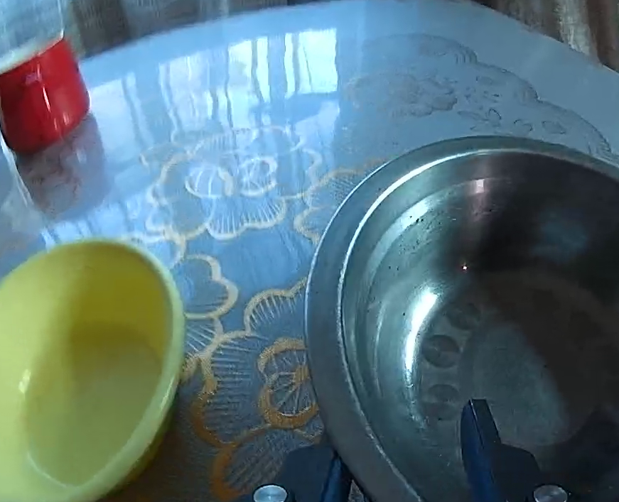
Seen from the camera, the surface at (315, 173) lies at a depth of 26.7 cm.
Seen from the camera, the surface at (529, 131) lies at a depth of 29.7 cm.
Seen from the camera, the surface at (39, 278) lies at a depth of 17.2 cm.
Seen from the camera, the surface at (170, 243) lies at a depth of 23.4 cm.
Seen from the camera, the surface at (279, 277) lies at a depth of 20.9 cm.
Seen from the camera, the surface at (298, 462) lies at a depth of 9.1 cm.
